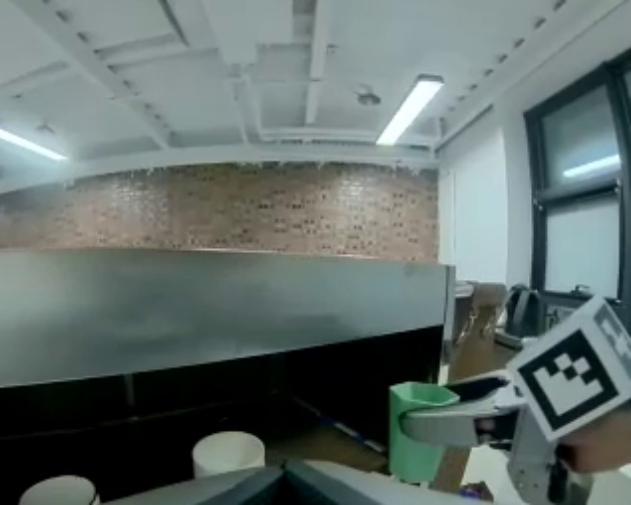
### quick check: the cup @ (413, 462) or the spot at pixel (415, 88) closer to cam?
the cup @ (413, 462)

### Camera distance of the spot at pixel (484, 84)?
2.69 meters

### Can you tell me which is farther away, the spot at pixel (172, 152) or the spot at pixel (281, 56)?
the spot at pixel (172, 152)

### For this image, is the spot at pixel (518, 152) less than 4 meters away from the camera? Write 1 for yes and 0 for no.
1

### What depth would a depth sensor at the camera report for the spot at pixel (50, 116)?
2.53 meters

